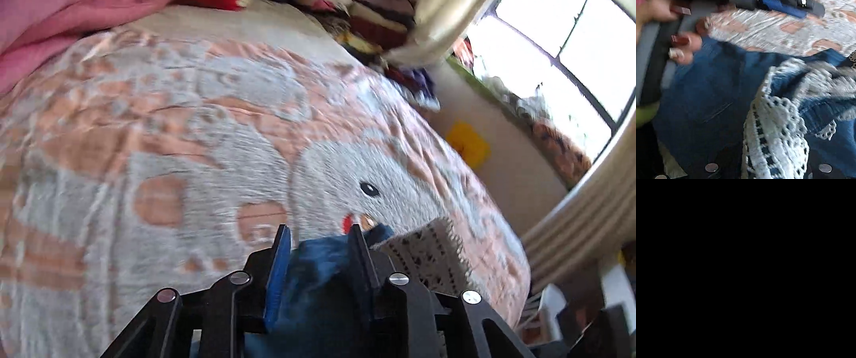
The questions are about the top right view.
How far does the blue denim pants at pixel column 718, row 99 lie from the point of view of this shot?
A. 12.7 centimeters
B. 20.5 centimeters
B
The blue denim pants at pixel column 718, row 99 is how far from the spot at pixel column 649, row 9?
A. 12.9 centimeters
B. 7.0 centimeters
A
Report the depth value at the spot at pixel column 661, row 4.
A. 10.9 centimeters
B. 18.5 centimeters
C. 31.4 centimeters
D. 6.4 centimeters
A
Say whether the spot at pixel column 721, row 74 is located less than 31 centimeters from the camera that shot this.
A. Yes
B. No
A
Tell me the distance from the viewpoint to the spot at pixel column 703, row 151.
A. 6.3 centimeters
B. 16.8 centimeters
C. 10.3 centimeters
B
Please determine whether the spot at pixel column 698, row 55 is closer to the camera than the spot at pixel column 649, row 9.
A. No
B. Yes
A
